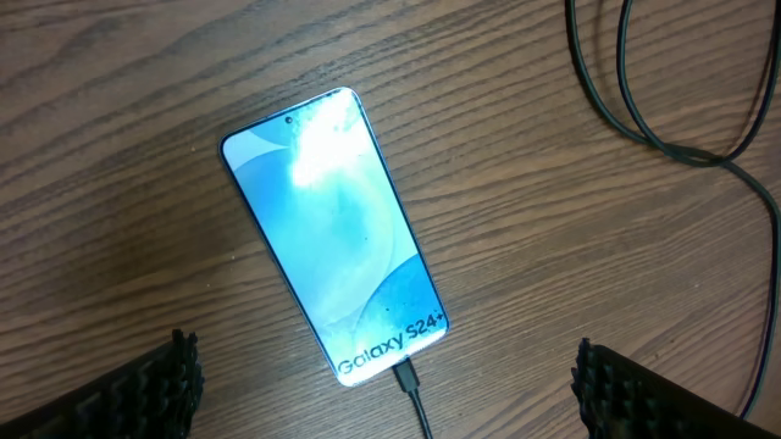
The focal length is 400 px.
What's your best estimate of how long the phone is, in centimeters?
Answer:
The estimated length of the phone is 15.5 centimetres.
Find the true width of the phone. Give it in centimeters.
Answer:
The physical width of the phone comes out to 7.3 centimetres.
